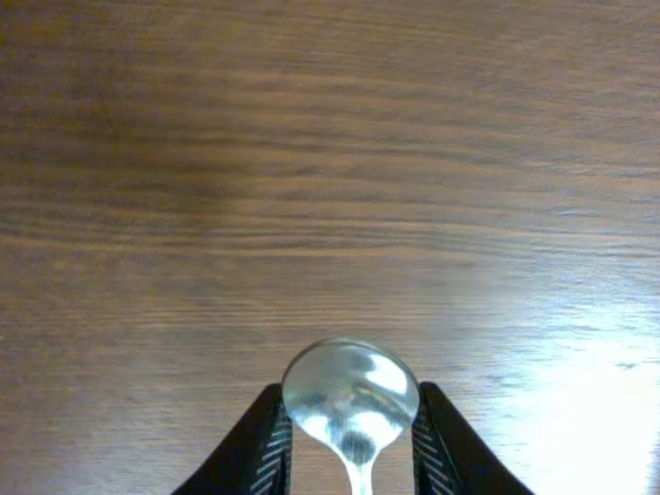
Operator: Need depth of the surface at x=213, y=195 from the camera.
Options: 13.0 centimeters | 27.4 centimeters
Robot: 13.0 centimeters
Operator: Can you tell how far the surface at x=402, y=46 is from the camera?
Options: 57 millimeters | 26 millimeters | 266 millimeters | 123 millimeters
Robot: 123 millimeters
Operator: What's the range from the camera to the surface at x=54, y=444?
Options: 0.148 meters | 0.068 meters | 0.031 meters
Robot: 0.148 meters
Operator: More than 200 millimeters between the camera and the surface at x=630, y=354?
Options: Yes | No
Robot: No
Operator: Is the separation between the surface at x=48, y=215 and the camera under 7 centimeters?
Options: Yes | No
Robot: No
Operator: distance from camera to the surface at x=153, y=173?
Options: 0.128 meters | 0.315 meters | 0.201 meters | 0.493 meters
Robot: 0.128 meters
